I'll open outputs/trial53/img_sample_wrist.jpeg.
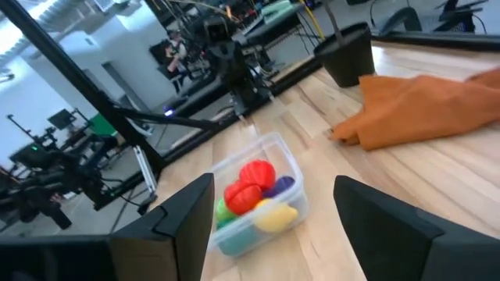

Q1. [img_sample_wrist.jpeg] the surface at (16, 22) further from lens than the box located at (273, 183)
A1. Yes

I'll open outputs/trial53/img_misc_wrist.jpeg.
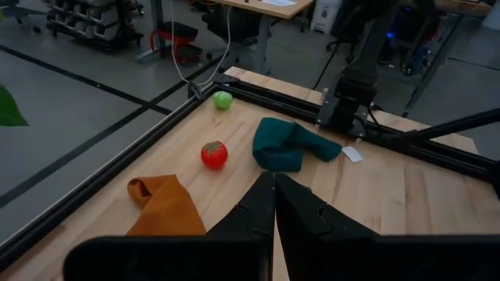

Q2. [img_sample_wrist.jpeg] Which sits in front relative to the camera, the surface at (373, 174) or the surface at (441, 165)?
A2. The surface at (441, 165)

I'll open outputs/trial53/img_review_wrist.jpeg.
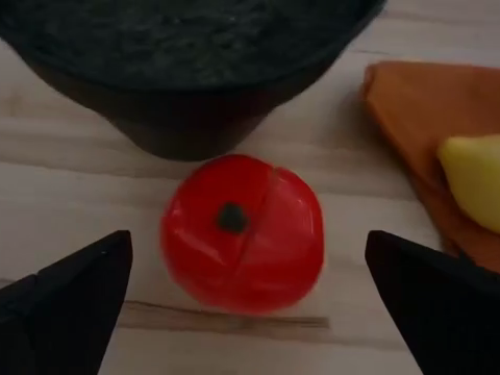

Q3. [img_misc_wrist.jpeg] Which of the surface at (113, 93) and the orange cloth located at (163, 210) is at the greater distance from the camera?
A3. The surface at (113, 93)

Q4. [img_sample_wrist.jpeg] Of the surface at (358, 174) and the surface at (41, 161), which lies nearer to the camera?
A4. The surface at (358, 174)

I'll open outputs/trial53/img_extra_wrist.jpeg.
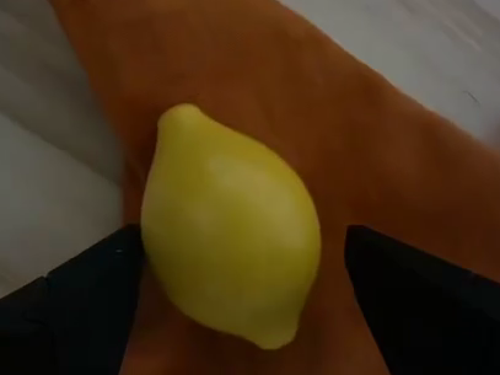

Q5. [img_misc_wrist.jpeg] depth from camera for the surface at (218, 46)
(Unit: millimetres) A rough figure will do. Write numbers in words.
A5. Three thousand three hundred sixty-seven millimetres

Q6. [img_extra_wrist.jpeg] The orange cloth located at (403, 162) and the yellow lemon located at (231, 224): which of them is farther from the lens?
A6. The orange cloth

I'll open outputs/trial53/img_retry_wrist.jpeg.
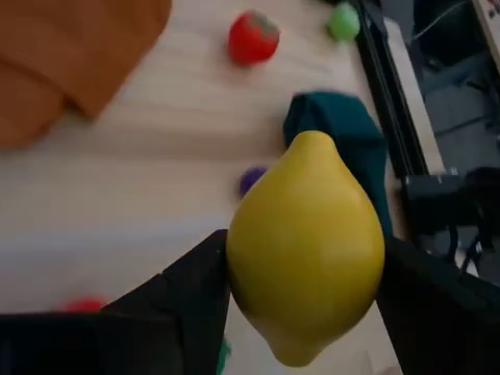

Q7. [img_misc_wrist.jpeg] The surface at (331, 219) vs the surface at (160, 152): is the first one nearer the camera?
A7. Yes

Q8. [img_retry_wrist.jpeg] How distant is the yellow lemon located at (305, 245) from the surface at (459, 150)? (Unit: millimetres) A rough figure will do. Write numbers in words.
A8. Three thousand five hundred eighty-five millimetres

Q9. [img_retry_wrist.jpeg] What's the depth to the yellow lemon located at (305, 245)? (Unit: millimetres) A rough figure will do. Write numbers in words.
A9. Seventy-seven millimetres

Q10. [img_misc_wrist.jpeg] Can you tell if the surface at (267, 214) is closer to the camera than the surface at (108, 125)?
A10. Yes

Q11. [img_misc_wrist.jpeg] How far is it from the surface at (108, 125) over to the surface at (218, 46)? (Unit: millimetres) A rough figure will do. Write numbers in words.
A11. One thousand nine hundred forty-two millimetres

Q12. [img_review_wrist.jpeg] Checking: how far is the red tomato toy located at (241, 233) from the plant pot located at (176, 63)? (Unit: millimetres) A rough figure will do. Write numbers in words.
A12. Fifty-four millimetres

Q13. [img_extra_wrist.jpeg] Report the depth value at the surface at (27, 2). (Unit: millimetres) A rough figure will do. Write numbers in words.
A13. One hundred nine millimetres

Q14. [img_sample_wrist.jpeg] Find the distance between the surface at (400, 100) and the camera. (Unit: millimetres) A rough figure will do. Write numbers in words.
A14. Three hundred fifty-five millimetres

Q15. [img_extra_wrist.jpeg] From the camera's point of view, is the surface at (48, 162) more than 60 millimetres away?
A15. Yes

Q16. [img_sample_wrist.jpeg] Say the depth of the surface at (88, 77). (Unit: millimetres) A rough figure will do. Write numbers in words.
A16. Seven hundred twelve millimetres

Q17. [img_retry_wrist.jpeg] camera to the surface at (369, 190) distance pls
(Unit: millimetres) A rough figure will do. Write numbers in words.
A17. Four hundred five millimetres

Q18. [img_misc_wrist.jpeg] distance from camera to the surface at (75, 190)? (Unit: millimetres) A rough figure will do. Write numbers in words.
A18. Four hundred twenty-three millimetres

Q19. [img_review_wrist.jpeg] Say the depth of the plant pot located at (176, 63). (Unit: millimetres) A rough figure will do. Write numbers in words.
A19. Eighty-seven millimetres

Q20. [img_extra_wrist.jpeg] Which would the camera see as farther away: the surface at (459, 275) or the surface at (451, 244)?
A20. The surface at (451, 244)

